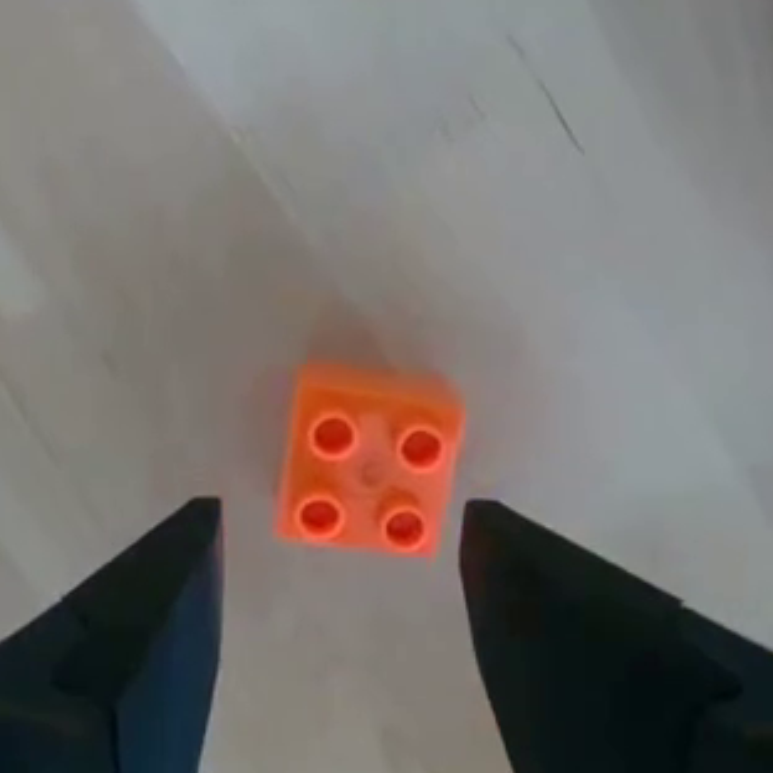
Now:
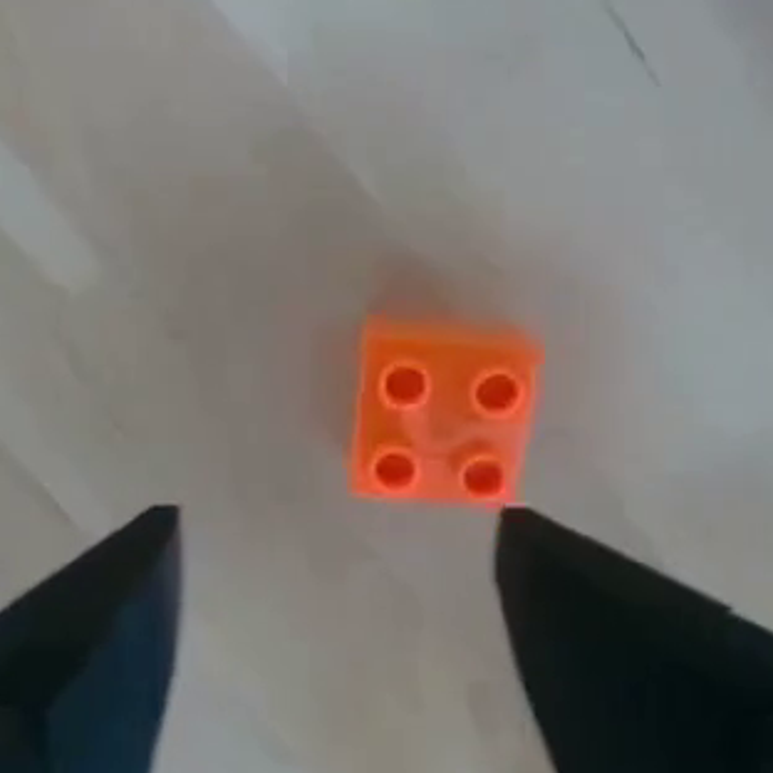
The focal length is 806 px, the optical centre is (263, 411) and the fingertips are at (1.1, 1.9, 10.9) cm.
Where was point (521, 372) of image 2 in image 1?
[444, 429]
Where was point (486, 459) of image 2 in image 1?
[408, 510]
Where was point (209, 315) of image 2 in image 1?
[149, 354]
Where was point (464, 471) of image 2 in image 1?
[387, 521]
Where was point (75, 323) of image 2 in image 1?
[19, 353]
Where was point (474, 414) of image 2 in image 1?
[398, 467]
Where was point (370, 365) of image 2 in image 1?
[302, 413]
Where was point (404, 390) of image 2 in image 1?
[333, 440]
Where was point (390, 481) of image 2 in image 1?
[314, 528]
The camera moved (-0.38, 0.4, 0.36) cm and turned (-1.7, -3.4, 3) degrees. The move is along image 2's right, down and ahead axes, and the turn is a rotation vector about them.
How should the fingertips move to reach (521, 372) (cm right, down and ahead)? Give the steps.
Match in image 1: (444, 429)
Lens distortion: small
Without the rotation = (444, 429) rotated by (1.7, 3.4, -3) degrees = (495, 394)
Disparity in x = 495 - 521 = -26 px
Pixels from centre = 495 - 263 = 232 px
Depth = (focal length * move right - pixels from centre * move ahead) / disparity = (806 * (-0.38) - 232 * 0.36) / (-26) = (-306.28 - 83.52) / (-26) = -389.8 / (-26) = 15.0 cm
Right of the camera = (x - centre x) * depth / focal length = (521 - 263) * 15.0 / 806 = 4.8 cm
Down from the camera = (y - centre y) * depth / focal length = (372 - 411) * 15.0 / 806 = -0.7 cm
Offset = (right, down, depth) - fingertips = (4.8, -0.7, 15.0) - (1.1, 1.9, 10.9) = (3.7, -2.6, 4.1) cm
Between the fingers? no
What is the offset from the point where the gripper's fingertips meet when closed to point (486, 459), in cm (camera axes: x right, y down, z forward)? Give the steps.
Match in image 1: (408, 510)
Lens distortion: small
Without the rotation = (408, 510) rotated by (1.7, 3.4, -3) degrees = (462, 478)
Disparity in x = 462 - 486 = -24 px
Pixels from centre = 462 - 263 = 199 px
Depth = (focal length * move right - pixels from centre * move ahead) / disparity = (806 * (-0.38) - 199 * 0.36) / (-24) = (-306.28 - 71.64) / (-24) = -377.92 / (-24) = 15.7 cm
Right of the camera = (x - centre x) * depth / focal length = (486 - 263) * 15.7 / 806 = 4.3 cm
Down from the camera = (y - centre y) * depth / focal length = (459 - 411) * 15.7 / 806 = 0.9 cm
Offset = (right, down, depth) - fingertips = (4.3, 0.9, 15.7) - (1.1, 1.9, 10.9) = (3.2, -1.0, 4.8) cm
Between the fingers? no
